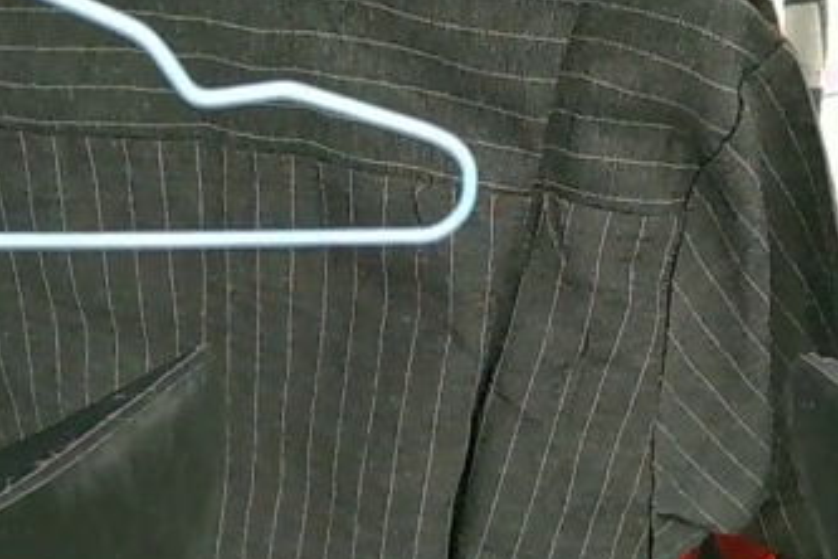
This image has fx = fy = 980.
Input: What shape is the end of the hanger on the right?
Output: Rounded, like a narrow loop
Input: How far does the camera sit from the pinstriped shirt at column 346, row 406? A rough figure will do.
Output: 323 mm.
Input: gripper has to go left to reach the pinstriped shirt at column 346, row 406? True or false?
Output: True.
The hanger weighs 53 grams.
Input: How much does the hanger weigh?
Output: 53 grams
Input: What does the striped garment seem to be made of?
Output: Woven fabric
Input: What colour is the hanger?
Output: Pale blue
